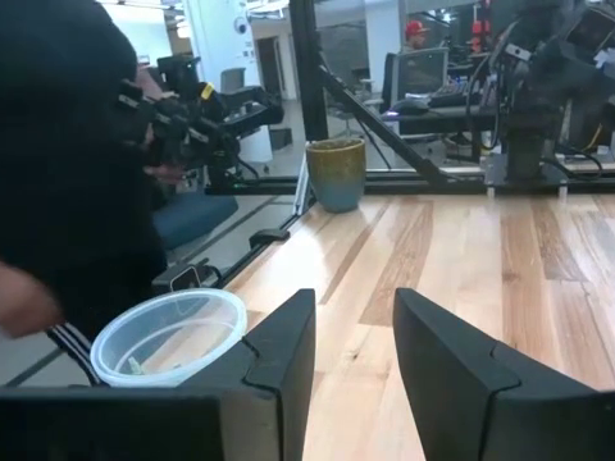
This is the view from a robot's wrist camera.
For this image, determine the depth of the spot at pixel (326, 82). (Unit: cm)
74.5 centimeters.
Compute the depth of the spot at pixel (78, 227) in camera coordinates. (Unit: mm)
599 millimeters.
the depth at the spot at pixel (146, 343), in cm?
32.6 centimeters.
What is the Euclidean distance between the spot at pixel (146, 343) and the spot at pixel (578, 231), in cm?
53.1 centimeters.
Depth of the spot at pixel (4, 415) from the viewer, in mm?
35 millimeters.
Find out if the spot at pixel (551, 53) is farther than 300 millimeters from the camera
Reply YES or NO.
YES.
